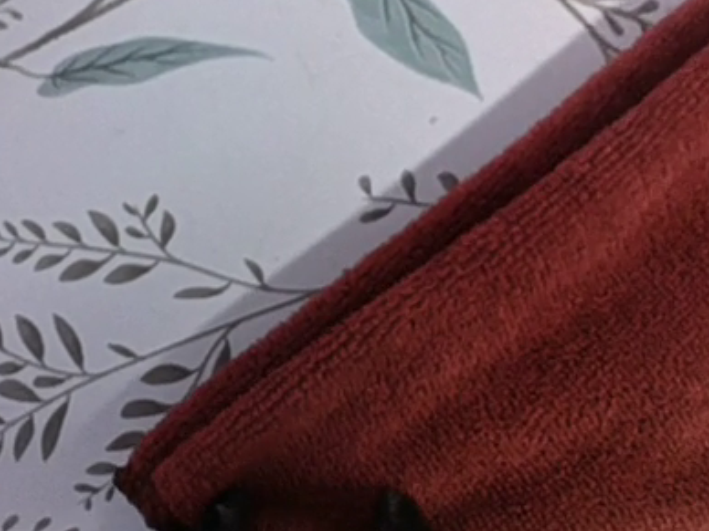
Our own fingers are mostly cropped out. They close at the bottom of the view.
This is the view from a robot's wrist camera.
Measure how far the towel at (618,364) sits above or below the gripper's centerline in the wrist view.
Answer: The towel is 2.4 cm up.
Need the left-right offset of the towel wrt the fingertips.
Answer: About 5.0 cm to the right, I think.
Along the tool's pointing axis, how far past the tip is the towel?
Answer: 1.0 cm forward.
